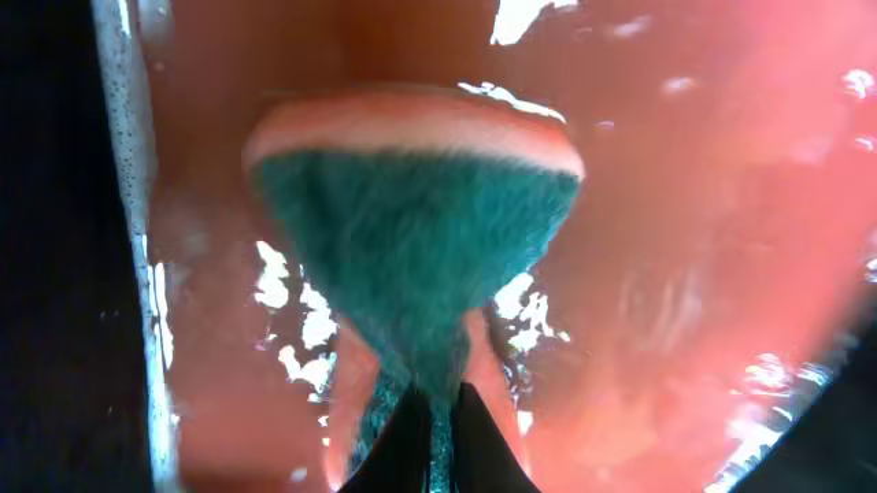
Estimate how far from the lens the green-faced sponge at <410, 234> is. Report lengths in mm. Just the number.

88

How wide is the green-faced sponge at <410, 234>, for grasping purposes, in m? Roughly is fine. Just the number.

0.06

